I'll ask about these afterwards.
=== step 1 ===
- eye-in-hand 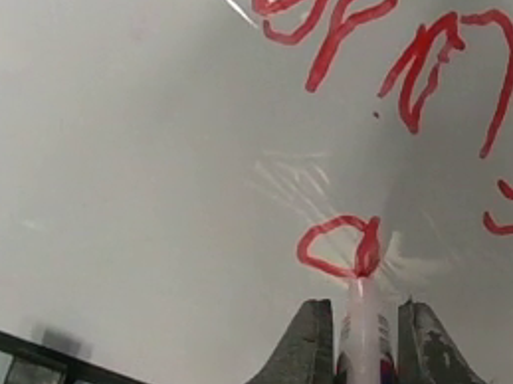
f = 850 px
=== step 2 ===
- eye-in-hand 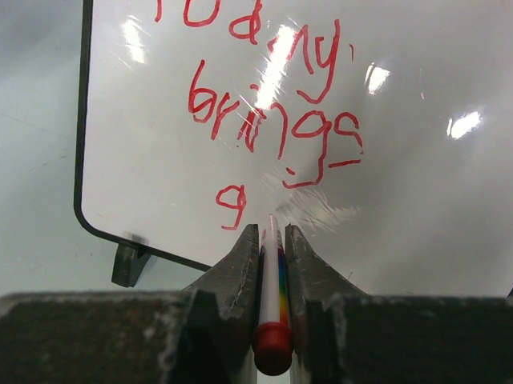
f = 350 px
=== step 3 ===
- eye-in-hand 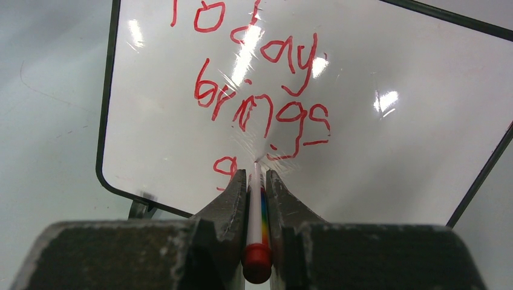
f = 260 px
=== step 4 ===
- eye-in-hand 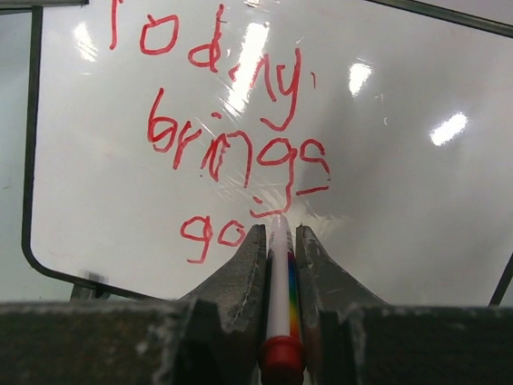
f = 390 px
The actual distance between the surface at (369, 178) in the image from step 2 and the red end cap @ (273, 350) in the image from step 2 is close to 14.6cm.
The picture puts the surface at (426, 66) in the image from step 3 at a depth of 17.4cm.
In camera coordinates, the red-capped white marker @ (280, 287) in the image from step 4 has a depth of 9.9cm.
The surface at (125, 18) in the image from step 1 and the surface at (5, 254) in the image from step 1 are 6.8cm apart.
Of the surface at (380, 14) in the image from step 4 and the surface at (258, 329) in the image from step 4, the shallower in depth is the surface at (258, 329) in the image from step 4.
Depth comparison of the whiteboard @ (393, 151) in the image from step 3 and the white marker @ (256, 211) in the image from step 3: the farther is the whiteboard.
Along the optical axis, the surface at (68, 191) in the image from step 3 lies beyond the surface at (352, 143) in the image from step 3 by 5.2cm.
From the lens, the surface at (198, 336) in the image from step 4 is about 4.2cm away.
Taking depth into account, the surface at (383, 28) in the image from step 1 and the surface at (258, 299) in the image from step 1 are 7.3cm apart.
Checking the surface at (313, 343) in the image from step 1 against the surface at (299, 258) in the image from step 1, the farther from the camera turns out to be the surface at (299, 258) in the image from step 1.
